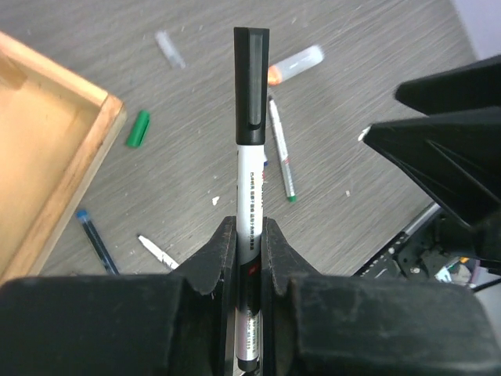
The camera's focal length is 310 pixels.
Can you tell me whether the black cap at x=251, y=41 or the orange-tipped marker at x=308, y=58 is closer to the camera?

The black cap

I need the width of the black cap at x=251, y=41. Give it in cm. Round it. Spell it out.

One centimetre

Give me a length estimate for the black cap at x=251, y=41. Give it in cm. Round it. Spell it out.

Four centimetres

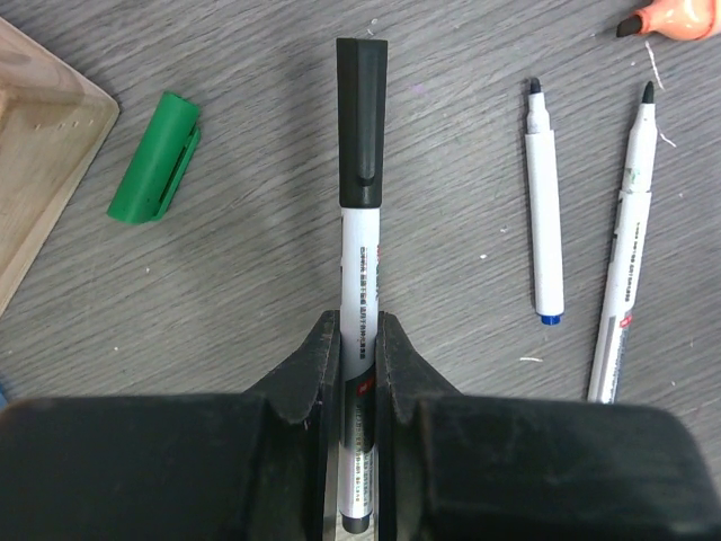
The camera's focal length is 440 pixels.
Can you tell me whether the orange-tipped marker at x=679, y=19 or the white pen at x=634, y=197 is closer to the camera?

The orange-tipped marker

